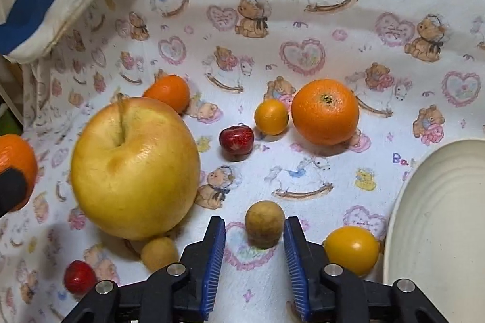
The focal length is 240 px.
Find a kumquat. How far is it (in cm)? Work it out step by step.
Position in the image: (272, 116)
Opposite edges: (271, 98), (271, 135)
Apparent span = 135 - 98 = 37 px
Actual span ≈ 2.9 cm
Distance from the camera = focal length × actual span / apparent span = 240 × 2.9 / 37 = 18.8 cm
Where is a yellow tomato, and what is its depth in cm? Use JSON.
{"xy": [351, 250], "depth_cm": 10.8}
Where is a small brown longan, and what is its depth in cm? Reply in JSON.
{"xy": [264, 224], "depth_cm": 13.2}
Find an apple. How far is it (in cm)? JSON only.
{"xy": [135, 167], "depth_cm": 10.9}
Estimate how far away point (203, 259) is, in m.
0.086
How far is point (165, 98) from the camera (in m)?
0.204
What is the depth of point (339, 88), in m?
0.158
